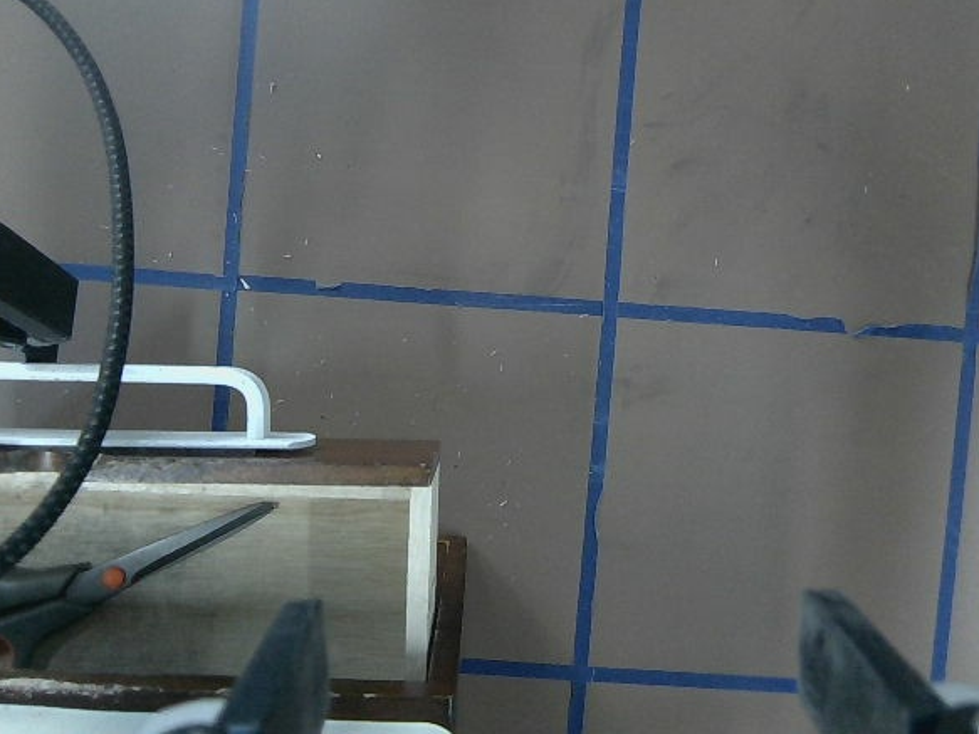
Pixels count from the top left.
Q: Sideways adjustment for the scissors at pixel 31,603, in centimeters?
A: About 22.8cm to the left, I think.
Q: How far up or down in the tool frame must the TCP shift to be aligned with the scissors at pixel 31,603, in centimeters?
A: The gripper should go 8.6cm down.
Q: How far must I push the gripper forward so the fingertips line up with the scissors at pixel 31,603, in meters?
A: 0.185m forward.
